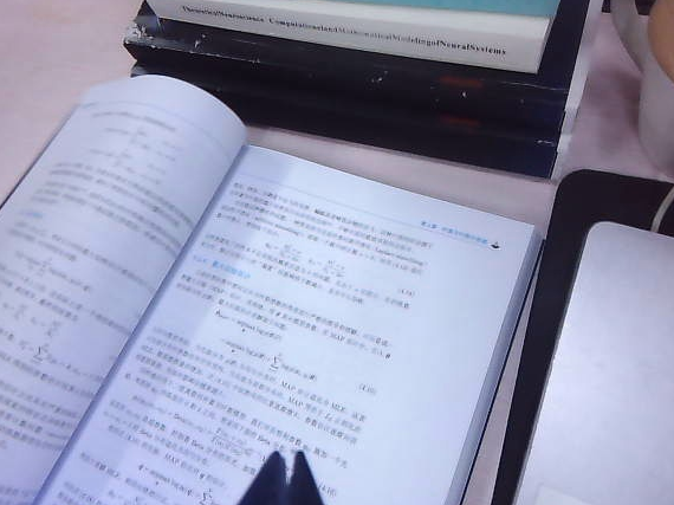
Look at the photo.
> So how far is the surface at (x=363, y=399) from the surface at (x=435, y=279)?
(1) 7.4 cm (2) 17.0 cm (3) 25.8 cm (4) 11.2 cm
1
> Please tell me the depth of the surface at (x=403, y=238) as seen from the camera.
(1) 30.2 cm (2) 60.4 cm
1
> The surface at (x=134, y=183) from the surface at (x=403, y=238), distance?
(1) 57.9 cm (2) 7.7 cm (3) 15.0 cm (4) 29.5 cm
3
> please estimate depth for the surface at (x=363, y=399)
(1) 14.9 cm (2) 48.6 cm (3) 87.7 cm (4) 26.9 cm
4
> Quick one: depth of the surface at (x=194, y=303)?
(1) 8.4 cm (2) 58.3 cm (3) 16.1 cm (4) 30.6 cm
4
